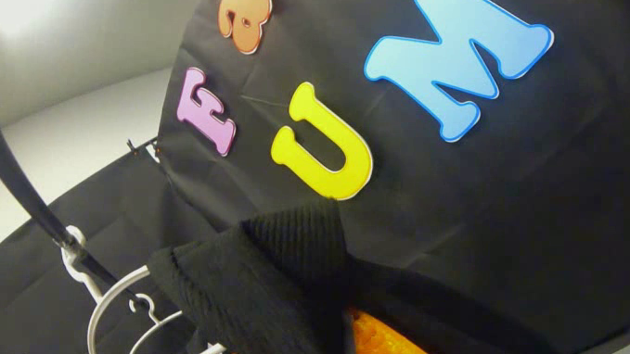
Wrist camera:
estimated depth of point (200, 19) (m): 0.970
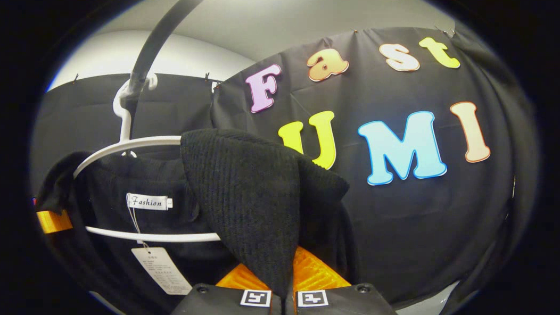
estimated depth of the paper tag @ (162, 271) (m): 0.119
